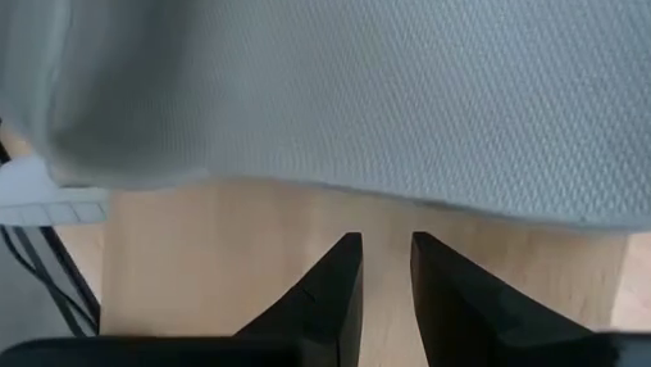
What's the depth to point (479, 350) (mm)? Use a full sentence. The z-distance from the camera to point (479, 350) is 62 millimetres.
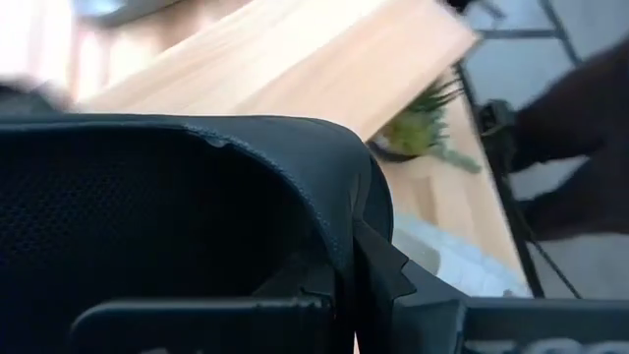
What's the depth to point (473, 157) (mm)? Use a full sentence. The z-distance from the camera to point (473, 157) is 501 millimetres.
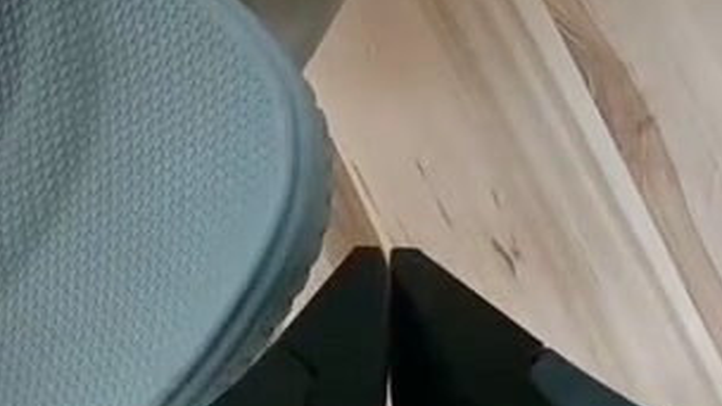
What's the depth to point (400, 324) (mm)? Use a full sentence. The z-distance from the camera to point (400, 324) is 87 millimetres.
